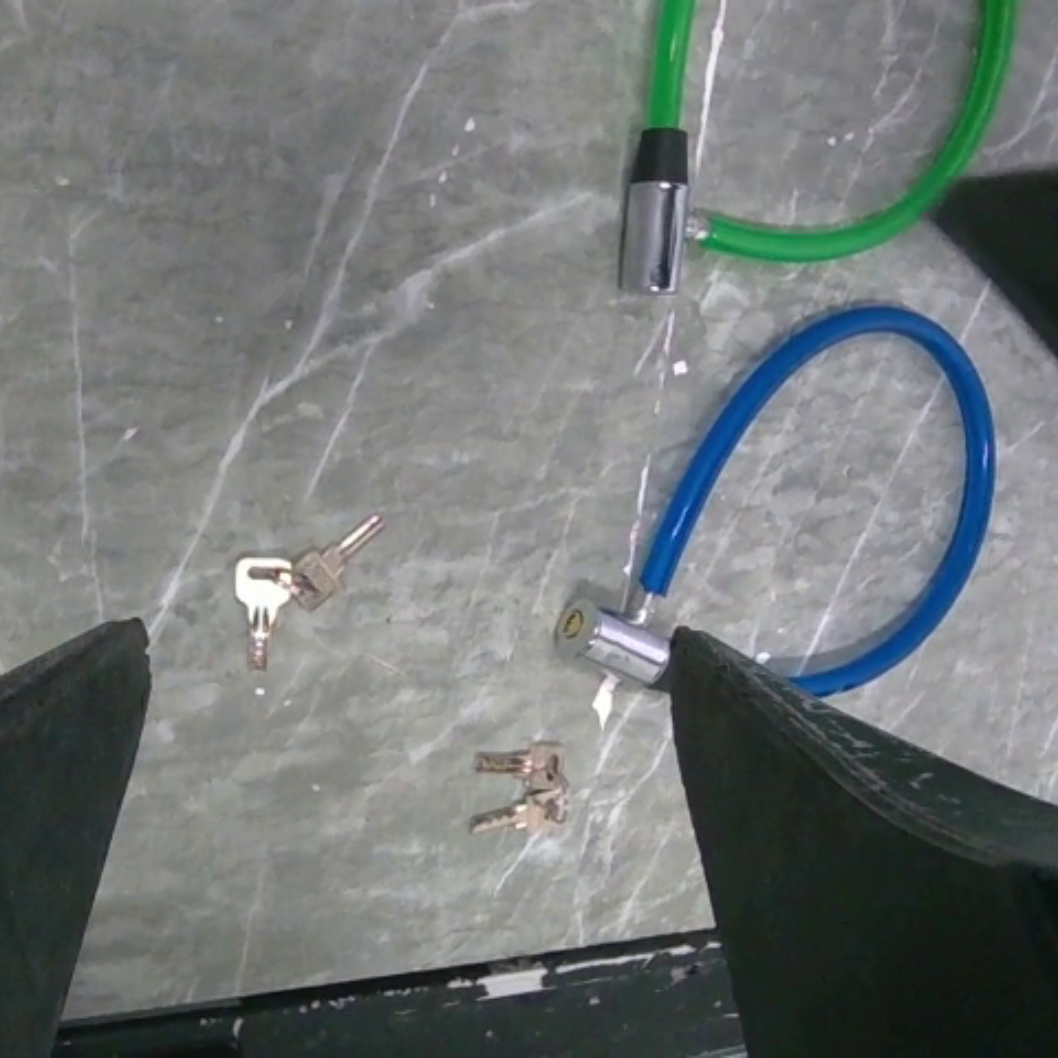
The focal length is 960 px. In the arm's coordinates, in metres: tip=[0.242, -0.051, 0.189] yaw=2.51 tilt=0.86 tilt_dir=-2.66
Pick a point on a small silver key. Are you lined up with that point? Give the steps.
Small silver key: pixel (261, 571)
Spot straight below the gripper: (174, 519)
Gap right in the picture ~ 0.029 m
Gap up in the picture ~ -0.019 m
Picture right, in the arm's axes = (cos(yaw), sin(yaw)) = (cos(2.51), sin(2.51)) = (-0.807, 0.590)
Picture up, in the arm's axes = (-sin(yaw), cos(yaw)) = (-0.590, -0.807)
Move = gap right * picture right + gap up * picture up = 0.029 * (-0.807, 0.590) + (-0.019) * (-0.590, -0.807) = (-0.012, 0.032) m
Goal = tip + move = (0.242, -0.051) + (-0.012, 0.032) = (0.230, -0.019) m
Length of the move = sqrt((-0.012)**2 + 0.032**2) = 0.034 m
Lined up (within 0.02 m)? 0.034 >= 0.02, so no
